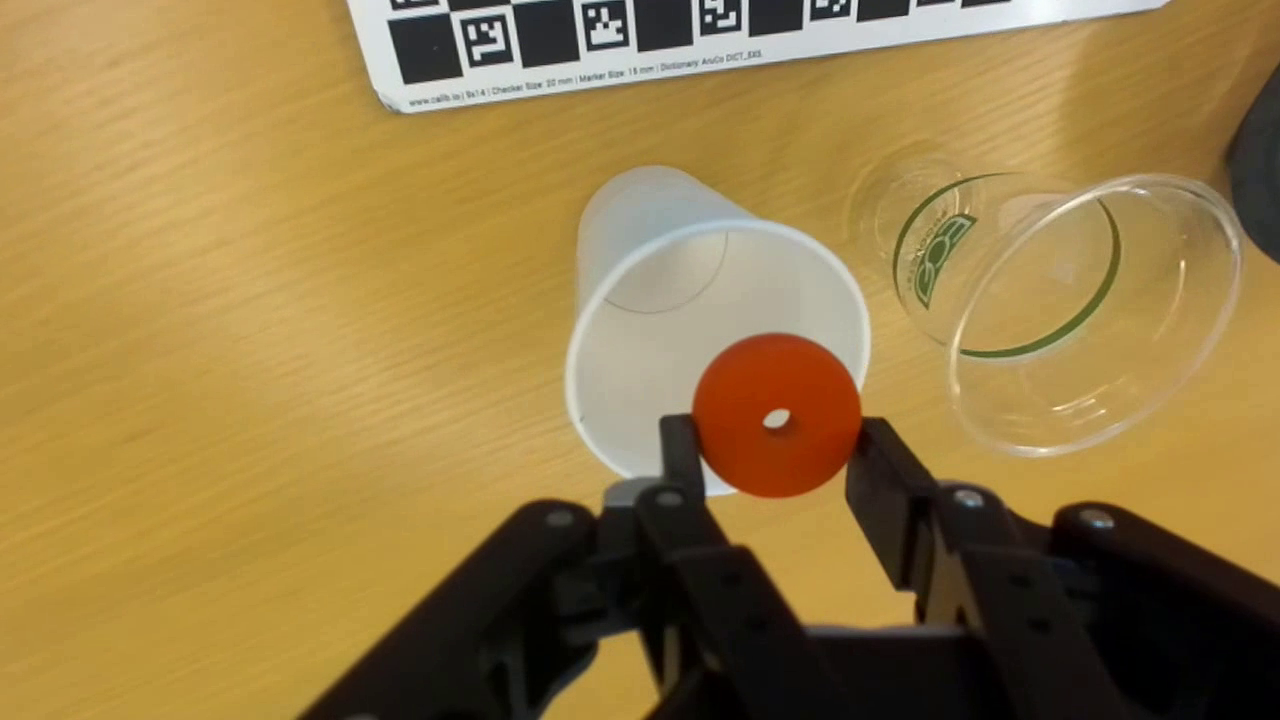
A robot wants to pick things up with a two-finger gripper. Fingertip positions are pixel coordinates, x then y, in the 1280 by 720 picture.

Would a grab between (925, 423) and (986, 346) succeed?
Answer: Yes

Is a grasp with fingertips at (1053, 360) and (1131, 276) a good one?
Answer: No

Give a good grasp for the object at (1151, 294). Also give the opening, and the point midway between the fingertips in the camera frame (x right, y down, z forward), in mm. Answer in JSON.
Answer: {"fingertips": [[925, 424], [995, 344]], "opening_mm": 37, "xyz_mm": [112, 7, 260]}

